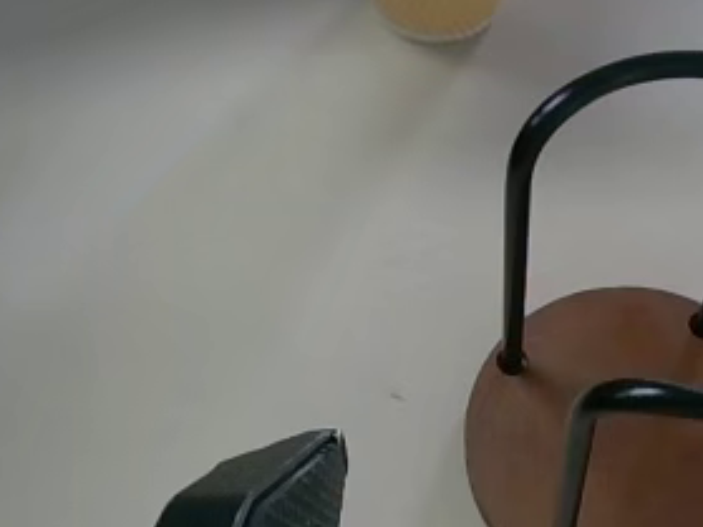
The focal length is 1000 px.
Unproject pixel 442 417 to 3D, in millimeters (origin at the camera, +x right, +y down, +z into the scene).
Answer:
(28, 47, 303)

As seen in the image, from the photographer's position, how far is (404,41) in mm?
391

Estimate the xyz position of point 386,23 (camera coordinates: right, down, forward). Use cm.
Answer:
(1.4, -9.2, 39.4)

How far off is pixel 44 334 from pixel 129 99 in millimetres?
99

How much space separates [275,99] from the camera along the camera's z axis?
14.98 inches

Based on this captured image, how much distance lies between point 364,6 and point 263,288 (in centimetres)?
13.4

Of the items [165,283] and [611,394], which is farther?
[165,283]

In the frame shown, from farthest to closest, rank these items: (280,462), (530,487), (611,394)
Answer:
(530,487) > (611,394) > (280,462)

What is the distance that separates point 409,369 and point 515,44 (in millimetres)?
145

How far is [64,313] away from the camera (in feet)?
1.11

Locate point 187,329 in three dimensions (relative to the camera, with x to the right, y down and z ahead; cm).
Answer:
(-5.1, 2.1, 32.9)

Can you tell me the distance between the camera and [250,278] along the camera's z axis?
0.34 m

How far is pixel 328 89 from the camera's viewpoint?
381mm

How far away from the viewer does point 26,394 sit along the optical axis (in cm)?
32.4

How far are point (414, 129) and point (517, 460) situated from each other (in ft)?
0.44

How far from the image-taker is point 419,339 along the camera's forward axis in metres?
0.32

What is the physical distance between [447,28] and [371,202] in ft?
0.27

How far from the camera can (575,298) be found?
317 millimetres

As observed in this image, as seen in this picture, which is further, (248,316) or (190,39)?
(190,39)

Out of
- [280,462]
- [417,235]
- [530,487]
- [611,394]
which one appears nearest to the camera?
[280,462]

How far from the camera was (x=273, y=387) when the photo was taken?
31.4 cm

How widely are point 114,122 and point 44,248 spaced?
5.7 centimetres

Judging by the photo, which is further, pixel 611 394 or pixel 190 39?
pixel 190 39
